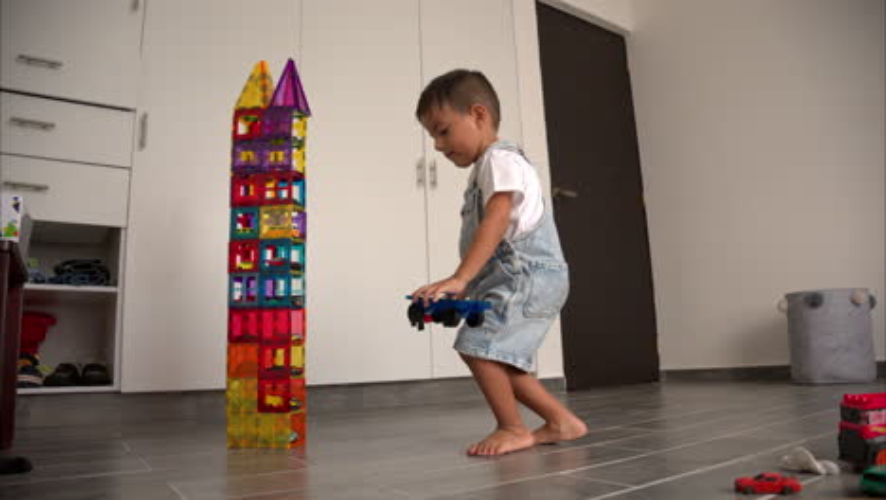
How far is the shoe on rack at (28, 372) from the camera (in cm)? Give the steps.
Endpoints: (29, 354), (29, 387)
Actual size ~ 9.5 cm
Apparent size = 387 - 354 = 33 px
Focal length ~ 640 px
Distance from the camera = focal length * actual size / apparent size = 640 * 9.5 / 33 = 184.2 cm
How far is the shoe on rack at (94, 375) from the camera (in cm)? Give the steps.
Endpoints: (80, 375), (112, 375)
Actual size ~ 9.8 cm
Apparent size = 112 - 80 = 32 px
Distance from the camera = focal length * actual size / apparent size = 640 * 9.8 / 32 = 196.0 cm
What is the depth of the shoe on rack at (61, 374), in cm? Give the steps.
Endpoints: (44, 378), (79, 378)
Actual size ~ 10.3 cm
Apparent size = 79 - 44 = 35 px
Distance from the camera = focal length * actual size / apparent size = 640 * 10.3 / 35 = 188.3 cm
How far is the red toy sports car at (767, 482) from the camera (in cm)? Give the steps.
Endpoints: (733, 483), (801, 484)
Actual size ~ 8.4 cm
Apparent size = sqrt((801 - 733)**2 + (484 - 483)**2) = 68 px
Distance from the camera = focal length * actual size / apparent size = 640 * 8.4 / 68 = 79.1 cm
